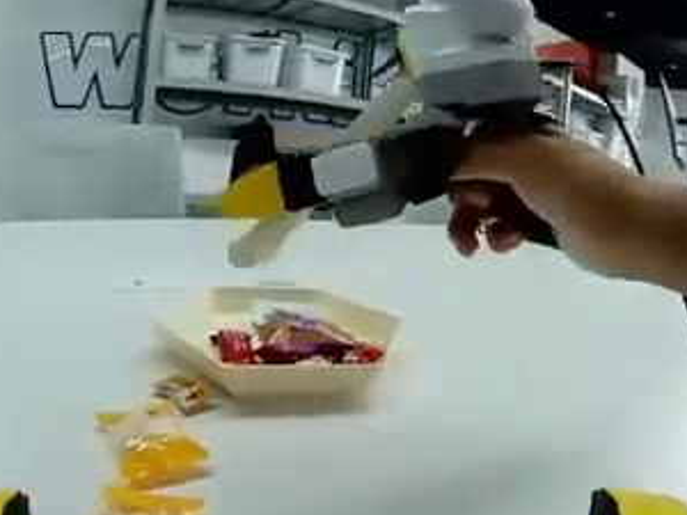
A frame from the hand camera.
Q: distance between point (218, 21) and point (131, 184)? Answer in meters. Reply in plain English.
roughly 1.849 m

Find the distance between point (516, 362) and the camera. Answer in meters. Reply in plain English.
0.461 m.

What's nearer the camera in this picture, point (113, 360) or point (131, 184)? Reply in plain English.
Point (113, 360) is nearer the lens.

Can you tell me whether point (653, 136) or point (376, 161) is closer to the camera? Reply in plain English.
That would be point (376, 161).

For this image, determine the depth of point (218, 21). Answer in meters. Reply in plain English.
Point (218, 21) sits about 2.621 m away.

What's the depth to point (427, 422)? Answer in meters. Reply in plain English.
0.333 m.

How far does point (516, 362) sit from point (427, 422)? Answer in meters. Reply in plain English.
Close to 0.172 m.

